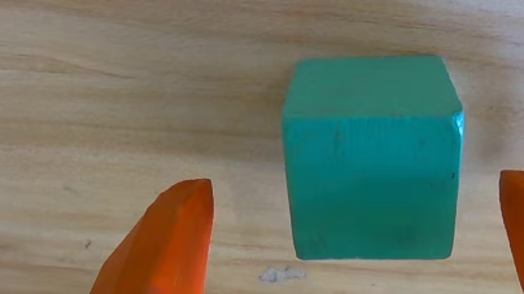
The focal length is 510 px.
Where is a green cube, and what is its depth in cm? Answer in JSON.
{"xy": [374, 126], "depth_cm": 11.2}
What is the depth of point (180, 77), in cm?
15.1
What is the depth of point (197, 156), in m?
0.164
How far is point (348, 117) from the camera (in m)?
0.111
